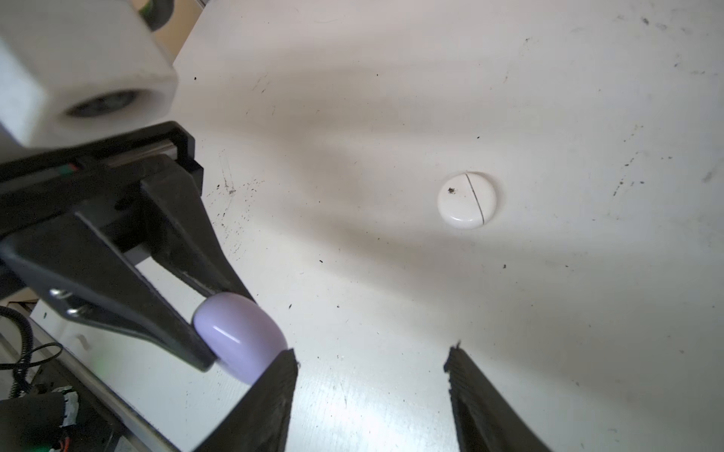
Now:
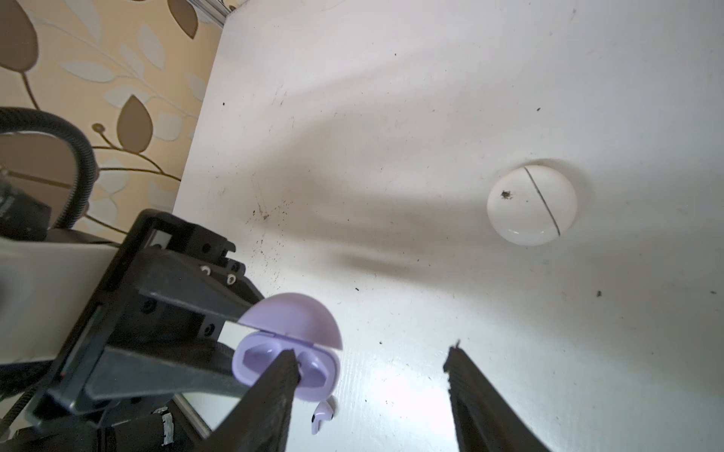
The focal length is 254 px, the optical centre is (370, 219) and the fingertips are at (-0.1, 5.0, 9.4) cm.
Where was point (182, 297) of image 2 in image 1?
[182, 219]
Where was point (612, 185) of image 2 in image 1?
[518, 195]
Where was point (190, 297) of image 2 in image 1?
[188, 224]
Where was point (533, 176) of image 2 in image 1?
[471, 180]
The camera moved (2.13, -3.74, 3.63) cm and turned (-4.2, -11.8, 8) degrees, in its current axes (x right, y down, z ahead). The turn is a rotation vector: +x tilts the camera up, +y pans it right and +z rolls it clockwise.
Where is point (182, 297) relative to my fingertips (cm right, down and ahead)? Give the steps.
In image 1: (182, 219)
Lens distortion: small
Without the rotation = (182, 219) rotated by (4.2, 11.8, -8) degrees = (253, 221)
Parallax in y = 221 - 297 = -76 px
Pixels from centre = 221 - 219 = 2 px
Depth = (focal length · move down - pixels from centre · move ahead) / parallax = (254 · (-3.74) - 2 · 3.63) / (-76) = (-949.96 - 7.26) / (-76) = -957.22 / (-76) = 12.6 cm
Right of the camera ≈ -9.4 cm
Down from the camera ≈ 3.7 cm
From the fingertips = (right, down, depth) - fingertips = (-9.4, 3.7, 12.6) - (-0.1, 5.0, 9.4) = (-9.3, -1.3, 3.2) cm
Would the fingertips close on that exact spot? no
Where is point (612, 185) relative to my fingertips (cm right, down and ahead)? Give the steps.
In image 1: (518, 195)
Lens distortion: small
Without the rotation = (518, 195) rotated by (4.2, 11.8, -8) degrees = (594, 142)
Parallax in y = 142 - 185 = -43 px
Pixels from centre = 142 - 219 = -77 px
Depth = (focal length · move down - pixels from centre · move ahead) / parallax = (254 · (-3.74) - (-77) · 3.63) / (-43) = (-949.96 - (-279.51)) / (-43) = -670.45 / (-43) = 15.6 cm
Right of the camera ≈ 14.8 cm
Down from the camera ≈ -1.9 cm
From the fingertips = (right, down, depth) - fingertips = (14.8, -1.9, 15.6) - (-0.1, 5.0, 9.4) = (14.9, -6.9, 6.2) cm
Would the fingertips close on that exact spot? no
